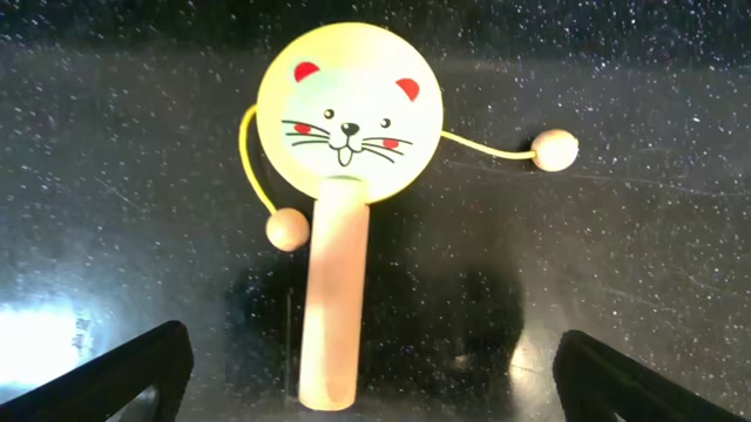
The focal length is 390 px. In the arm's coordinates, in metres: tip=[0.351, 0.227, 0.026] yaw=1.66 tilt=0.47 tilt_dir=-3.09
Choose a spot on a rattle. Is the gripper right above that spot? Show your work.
Rattle: pixel (342, 176)
Spot straight below the gripper: (374, 318)
Offset right in the picture: about -0.008 m
Offset up in the picture: about 0.040 m
Picture right, in the arm's axes = (cos(yaw), sin(yaw)) = (cos(1.66), sin(1.66)) = (-0.089, 0.996)
Picture up, in the arm's axes = (-sin(yaw), cos(yaw)) = (-0.996, -0.089)
Move = offset right * picture right + offset up * picture up = -0.008 * (-0.089, 0.996) + 0.040 * (-0.996, -0.089) = (-0.039, -0.012) m
Goal = tip + move = (0.351, 0.227) + (-0.039, -0.012) = (0.312, 0.215) m
Distance to move = sqrt((-0.039)^2 + (-0.012)^2) = 0.041 m
Lined up (within 0.02 m)? 0.041 >= 0.02, so no
